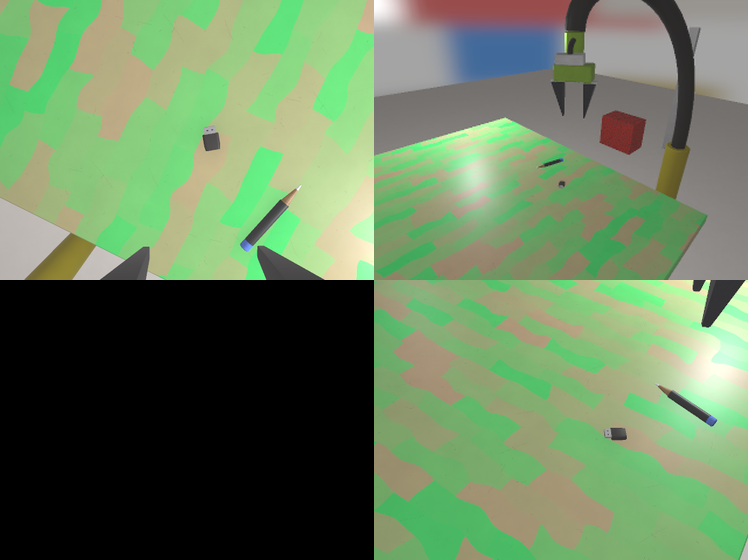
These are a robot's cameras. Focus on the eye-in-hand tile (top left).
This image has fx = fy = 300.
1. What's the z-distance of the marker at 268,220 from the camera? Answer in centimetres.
About 37.4 cm
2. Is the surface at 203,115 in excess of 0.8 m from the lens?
No
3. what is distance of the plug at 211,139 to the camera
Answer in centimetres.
About 37.0 cm
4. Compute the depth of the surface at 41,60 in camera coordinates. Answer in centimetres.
About 37.1 cm
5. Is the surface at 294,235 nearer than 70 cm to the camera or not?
Yes
